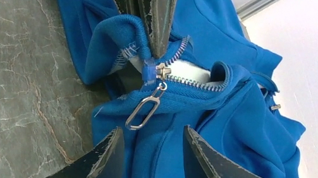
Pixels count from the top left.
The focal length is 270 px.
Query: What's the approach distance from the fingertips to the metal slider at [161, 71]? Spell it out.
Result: One inch
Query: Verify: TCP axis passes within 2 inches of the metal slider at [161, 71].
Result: Yes
